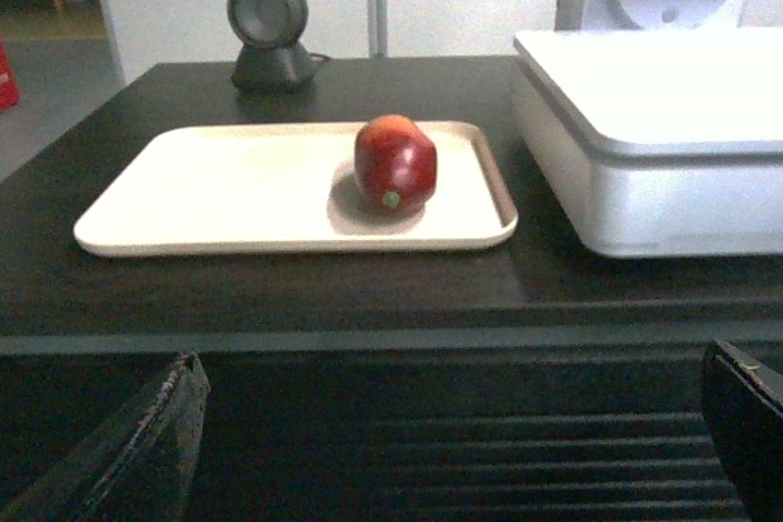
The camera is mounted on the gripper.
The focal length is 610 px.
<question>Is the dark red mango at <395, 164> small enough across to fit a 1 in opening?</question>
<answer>No.</answer>
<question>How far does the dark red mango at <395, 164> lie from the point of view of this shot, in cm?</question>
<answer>About 40.5 cm.</answer>
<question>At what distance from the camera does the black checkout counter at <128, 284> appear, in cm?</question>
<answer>37.3 cm or so.</answer>
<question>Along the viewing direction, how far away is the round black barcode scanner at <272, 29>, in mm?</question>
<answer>I'd estimate 701 mm.</answer>
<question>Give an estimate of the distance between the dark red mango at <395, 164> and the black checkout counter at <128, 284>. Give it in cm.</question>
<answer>Around 18.6 cm.</answer>
